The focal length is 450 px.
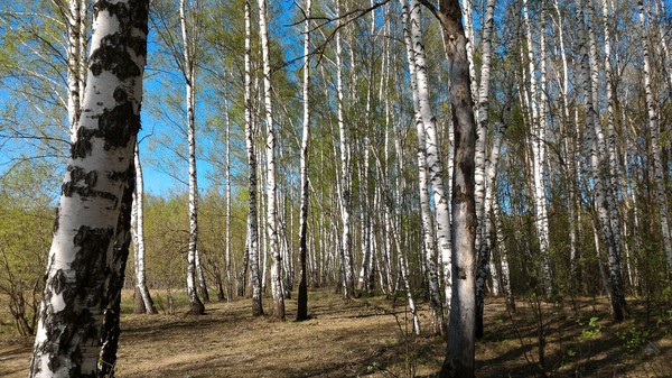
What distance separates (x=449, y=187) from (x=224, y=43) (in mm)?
8289

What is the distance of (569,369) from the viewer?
5.66m

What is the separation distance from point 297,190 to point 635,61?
1768cm

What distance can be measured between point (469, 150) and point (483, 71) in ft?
11.3

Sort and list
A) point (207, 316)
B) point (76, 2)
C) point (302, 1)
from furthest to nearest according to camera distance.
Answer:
point (302, 1)
point (207, 316)
point (76, 2)

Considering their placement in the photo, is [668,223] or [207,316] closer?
[668,223]

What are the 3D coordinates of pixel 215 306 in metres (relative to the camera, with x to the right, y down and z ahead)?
(-4.29, 4.19, 16.08)

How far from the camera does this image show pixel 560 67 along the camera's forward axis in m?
17.0

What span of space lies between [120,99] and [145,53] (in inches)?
15.4

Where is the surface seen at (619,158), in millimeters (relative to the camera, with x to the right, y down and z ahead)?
(10917, -1163, 17344)

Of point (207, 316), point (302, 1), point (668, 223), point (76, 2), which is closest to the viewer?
point (76, 2)

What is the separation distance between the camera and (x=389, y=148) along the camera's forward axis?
74.9ft

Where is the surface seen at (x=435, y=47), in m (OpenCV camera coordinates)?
(3.77, -5.36, 17.14)

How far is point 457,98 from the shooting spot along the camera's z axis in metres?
4.13

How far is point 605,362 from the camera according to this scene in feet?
19.6

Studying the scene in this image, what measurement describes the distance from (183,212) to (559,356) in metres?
32.6

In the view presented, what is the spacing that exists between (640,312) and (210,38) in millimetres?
12708

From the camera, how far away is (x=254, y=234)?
1163 cm

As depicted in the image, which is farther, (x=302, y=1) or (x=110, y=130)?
(x=302, y=1)

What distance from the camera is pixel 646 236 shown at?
9.48 meters

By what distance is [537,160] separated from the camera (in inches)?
528

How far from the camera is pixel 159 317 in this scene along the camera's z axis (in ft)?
41.9

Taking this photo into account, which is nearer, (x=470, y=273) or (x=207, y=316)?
(x=470, y=273)
